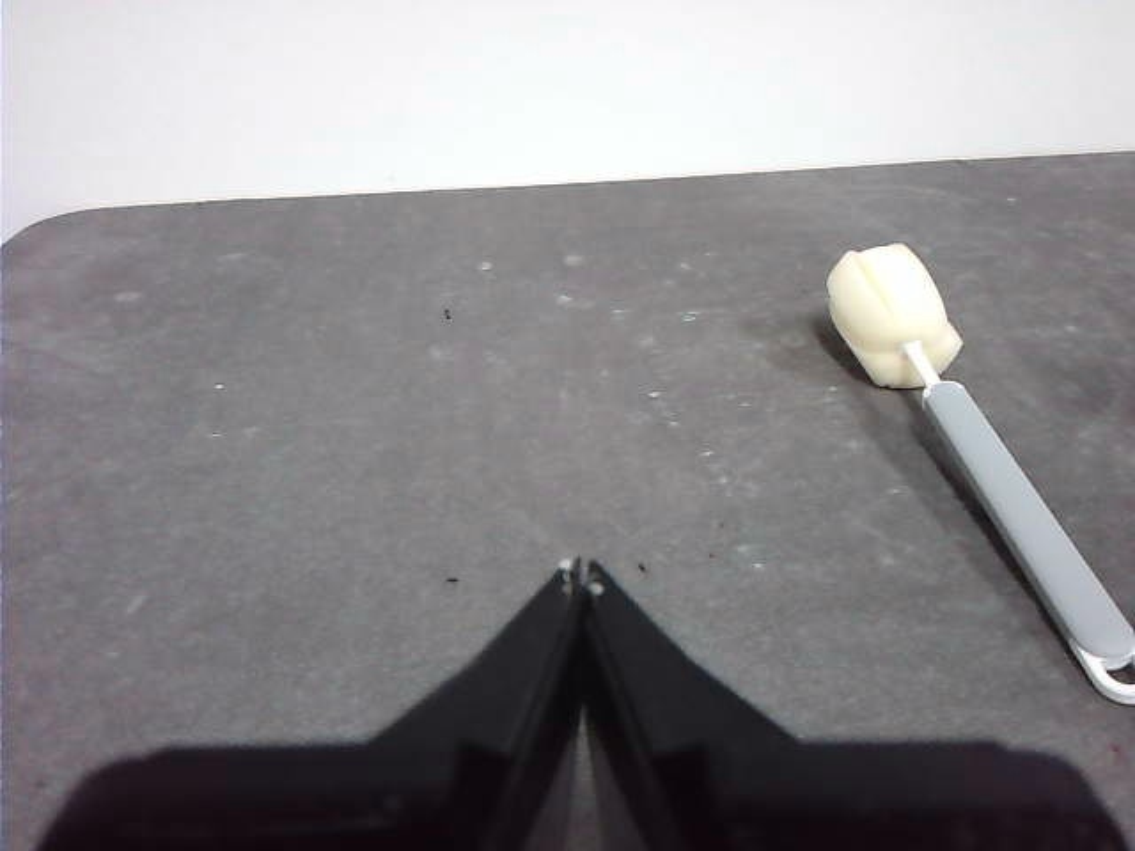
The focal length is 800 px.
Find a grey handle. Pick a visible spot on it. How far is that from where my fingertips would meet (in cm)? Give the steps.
Where the fingertips would meet: at (580, 589), depth ≈ 13.3 cm
Grey handle: at (1057, 571), depth ≈ 28.6 cm
Ahead = object depth - fingertip depth = 28.6 - 13.3 = 15.3 cm
Right of the fingertips ≈ 16.8 cm
Down from the fingertips ≈ 2.4 cm
Straight-line distance = sqrt(ahead^2 + right^2 + down^2) = sqrt(15.3^2 + 16.8^2 + 2.4^2) = 22.8 cm
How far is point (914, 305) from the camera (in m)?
0.412
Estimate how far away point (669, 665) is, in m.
0.095
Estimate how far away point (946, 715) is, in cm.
25.0
